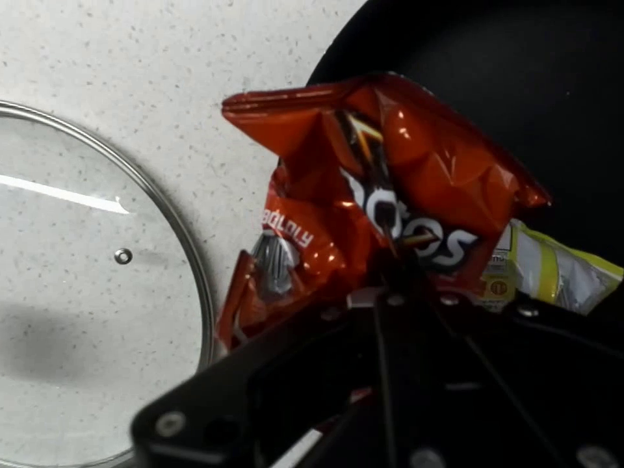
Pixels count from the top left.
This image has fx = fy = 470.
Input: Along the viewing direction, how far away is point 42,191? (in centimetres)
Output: 30.0 centimetres
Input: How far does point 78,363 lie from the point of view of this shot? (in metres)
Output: 0.332 metres
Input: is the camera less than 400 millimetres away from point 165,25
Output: yes
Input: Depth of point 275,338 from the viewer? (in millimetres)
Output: 110 millimetres
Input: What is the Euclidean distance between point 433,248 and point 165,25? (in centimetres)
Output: 20.6 centimetres
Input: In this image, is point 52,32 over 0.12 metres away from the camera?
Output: yes
